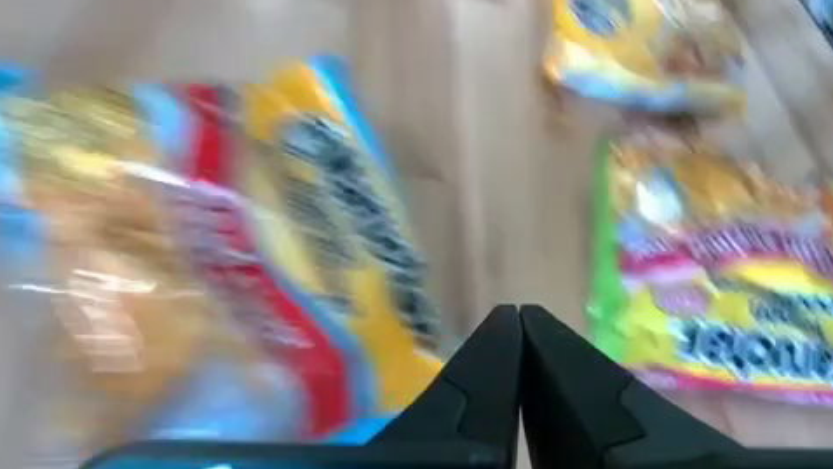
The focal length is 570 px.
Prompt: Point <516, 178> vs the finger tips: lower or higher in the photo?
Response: Higher.

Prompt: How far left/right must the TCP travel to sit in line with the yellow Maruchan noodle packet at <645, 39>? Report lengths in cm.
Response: 7.8 centimeters to the right.

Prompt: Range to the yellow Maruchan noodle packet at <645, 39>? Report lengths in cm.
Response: 29.0 centimeters.

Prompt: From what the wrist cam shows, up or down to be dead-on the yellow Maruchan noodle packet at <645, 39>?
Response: Up.

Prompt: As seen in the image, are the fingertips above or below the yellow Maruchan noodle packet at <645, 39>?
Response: Below.

